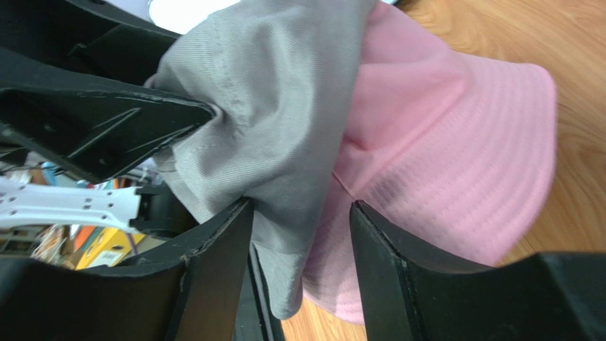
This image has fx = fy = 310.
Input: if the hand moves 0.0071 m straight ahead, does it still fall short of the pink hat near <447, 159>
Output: Yes.
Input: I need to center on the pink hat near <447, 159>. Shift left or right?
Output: right
